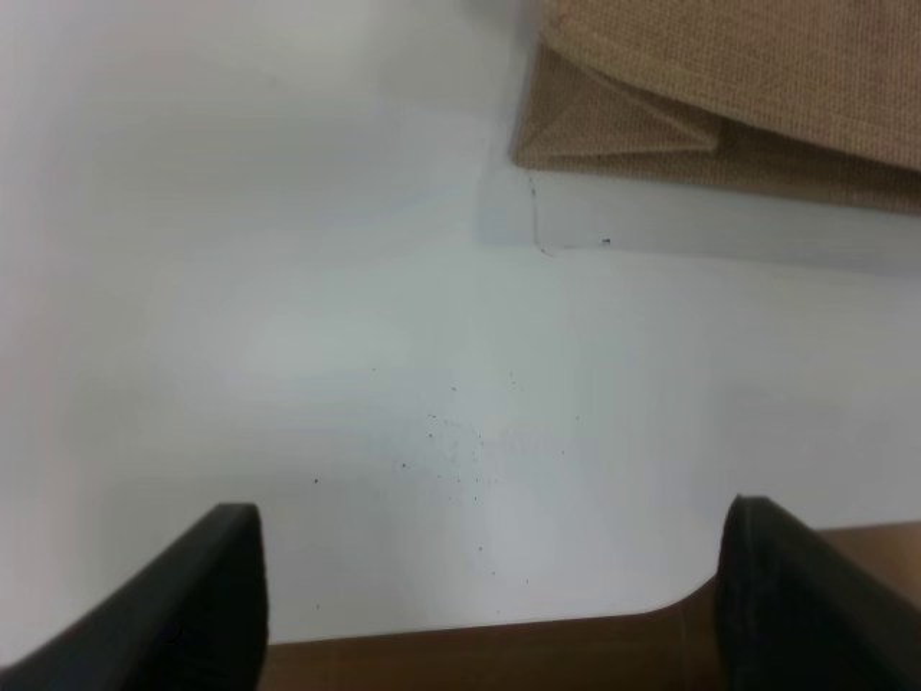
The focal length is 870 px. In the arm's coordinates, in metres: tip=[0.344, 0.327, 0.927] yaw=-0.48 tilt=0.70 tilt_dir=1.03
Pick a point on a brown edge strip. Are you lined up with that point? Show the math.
Brown edge strip: at (475, 654)
Going straight down, the gripper lands at: (451, 599)
Error right in the picture: about 0.009 m
Error up in the picture: about -0.019 m
Picture right, in the arm's axes = (cos(yaw), sin(yaw)) = (cos(-0.48), sin(-0.48)) = (0.887, -0.462)
Picture up, in the arm's axes = (-sin(yaw), cos(yaw)) = (0.462, 0.887)
Move = error right * picture right + error up * picture up = 0.009 * (0.887, -0.462) + (-0.019) * (0.462, 0.887) = (-0.001, -0.021) m
Goal = tip + move = (0.344, 0.327) + (-0.001, -0.021) = (0.343, 0.306) m
Length of the move = sqrt((-0.001)^2 + (-0.021)^2) = 0.021 m
Lined up (within 0.02 m)? 0.021 >= 0.02, so no
